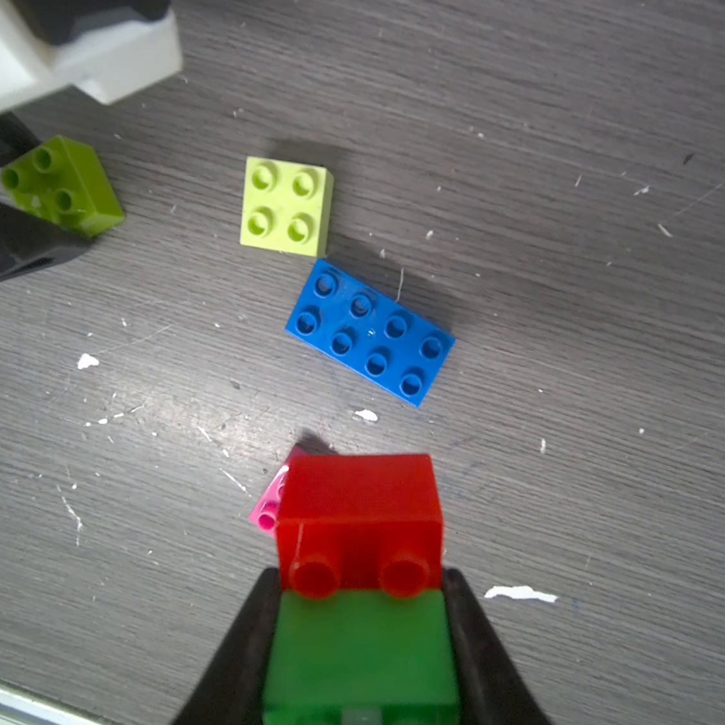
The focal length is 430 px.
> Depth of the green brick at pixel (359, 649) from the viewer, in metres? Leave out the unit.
0.071
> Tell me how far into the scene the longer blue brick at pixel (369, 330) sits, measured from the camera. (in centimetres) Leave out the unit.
17.4
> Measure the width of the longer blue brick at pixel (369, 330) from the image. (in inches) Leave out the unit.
1.2
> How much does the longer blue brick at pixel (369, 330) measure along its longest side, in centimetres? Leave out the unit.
6.4
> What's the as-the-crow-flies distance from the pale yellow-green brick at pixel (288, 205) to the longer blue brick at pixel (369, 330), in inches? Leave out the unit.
2.2
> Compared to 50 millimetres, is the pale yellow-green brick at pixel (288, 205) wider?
No.
